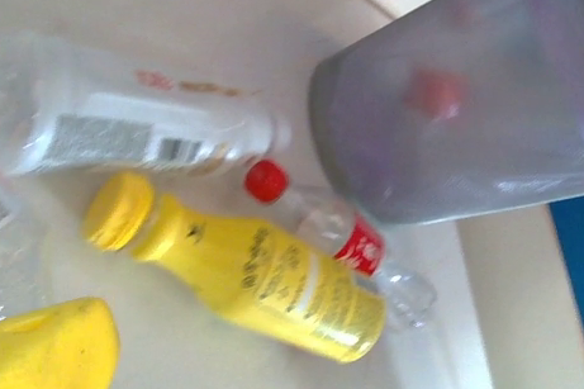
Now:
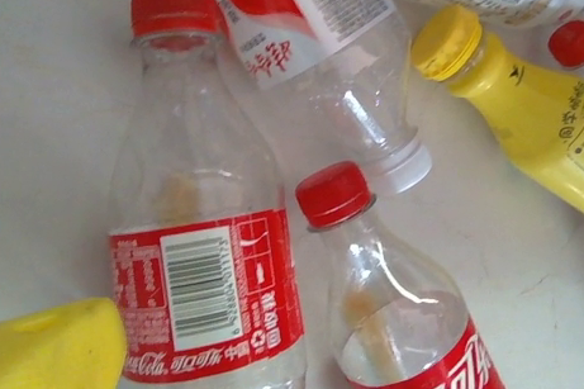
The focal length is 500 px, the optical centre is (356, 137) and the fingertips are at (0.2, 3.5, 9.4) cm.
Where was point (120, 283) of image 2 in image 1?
out of view
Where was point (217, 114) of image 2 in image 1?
out of view
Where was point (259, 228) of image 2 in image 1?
out of view
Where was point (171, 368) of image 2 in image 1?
out of view
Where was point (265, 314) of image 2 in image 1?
out of view
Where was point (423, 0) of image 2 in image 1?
[90, 170]
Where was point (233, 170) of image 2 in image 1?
out of view
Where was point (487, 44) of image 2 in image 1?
[161, 208]
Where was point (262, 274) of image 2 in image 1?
out of view
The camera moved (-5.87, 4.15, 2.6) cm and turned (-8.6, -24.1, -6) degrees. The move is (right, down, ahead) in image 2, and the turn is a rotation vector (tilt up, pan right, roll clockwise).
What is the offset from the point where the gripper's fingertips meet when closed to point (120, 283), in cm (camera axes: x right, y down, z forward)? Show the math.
Match in image 1: out of view, so can't triangulate
Depth ≈ 15.2 cm
Right of the camera = (x − centre x) × depth / focal length = (120 − 356) × 15.2 / 500 = -7.2 cm
Down from the camera = (y − centre y) × depth / focal length = (283 − 137) × 15.2 / 500 = 4.4 cm
Offset = (right, down, depth) − fingertips = (-7.2, 4.4, 15.2) − (0.2, 3.5, 9.4) = (-7.4, 0.9, 5.8) cm
Between the fingers? no
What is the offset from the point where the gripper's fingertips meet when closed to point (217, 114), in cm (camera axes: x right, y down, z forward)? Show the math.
Match in image 1: out of view, so can't triangulate
Depth ≈ 17.5 cm
Right of the camera = (x − centre x) × depth / focal length = (217 − 356) × 17.5 / 500 = -4.9 cm
Down from the camera = (y − centre y) × depth / focal length = (114 − 137) × 17.5 / 500 = -0.8 cm
Offset = (right, down, depth) − fingertips = (-4.9, -0.8, 17.5) − (0.2, 3.5, 9.4) = (-5.1, -4.3, 8.1) cm
Between the fingers? no
